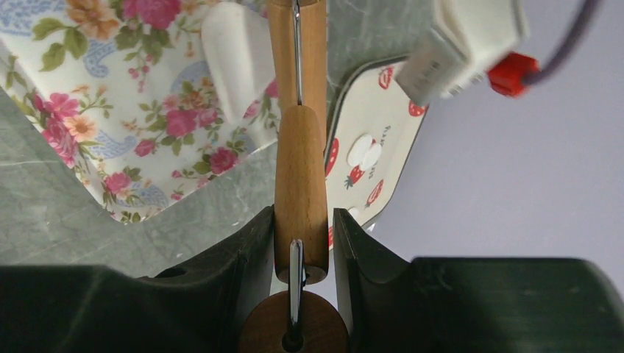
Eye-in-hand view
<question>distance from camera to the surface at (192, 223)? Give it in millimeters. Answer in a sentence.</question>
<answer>The surface at (192, 223) sits 306 mm from the camera.</answer>
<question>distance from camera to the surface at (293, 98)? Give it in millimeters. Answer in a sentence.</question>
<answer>The surface at (293, 98) sits 175 mm from the camera.</answer>
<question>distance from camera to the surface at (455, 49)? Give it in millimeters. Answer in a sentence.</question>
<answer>The surface at (455, 49) sits 151 mm from the camera.</answer>
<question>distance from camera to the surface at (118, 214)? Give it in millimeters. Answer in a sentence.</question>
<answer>The surface at (118, 214) sits 223 mm from the camera.</answer>
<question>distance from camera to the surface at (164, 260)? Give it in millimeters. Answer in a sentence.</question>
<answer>The surface at (164, 260) sits 305 mm from the camera.</answer>
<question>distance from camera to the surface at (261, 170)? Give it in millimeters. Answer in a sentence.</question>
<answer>The surface at (261, 170) sits 340 mm from the camera.</answer>
